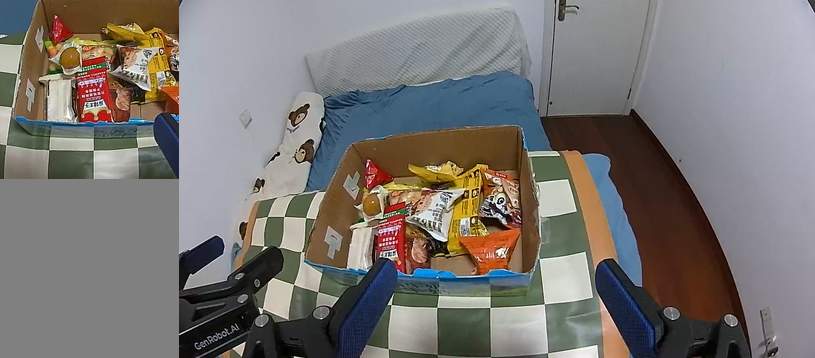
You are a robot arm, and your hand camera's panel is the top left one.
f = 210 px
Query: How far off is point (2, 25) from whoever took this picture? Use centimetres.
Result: Seen from the camera, point (2, 25) lies at a depth of 91cm.
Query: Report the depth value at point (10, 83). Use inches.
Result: Measured from the camera, point (10, 83) is 15in away.
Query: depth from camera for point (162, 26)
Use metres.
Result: The camera is separated from point (162, 26) by 0.43m.
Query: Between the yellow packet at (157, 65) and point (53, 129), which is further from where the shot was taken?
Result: As for point (53, 129) and the yellow packet at (157, 65), the farther away is the yellow packet at (157, 65).
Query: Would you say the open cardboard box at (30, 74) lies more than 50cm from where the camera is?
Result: No.
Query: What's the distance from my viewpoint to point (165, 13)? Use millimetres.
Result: Point (165, 13) has a depth from the camera of 396mm.
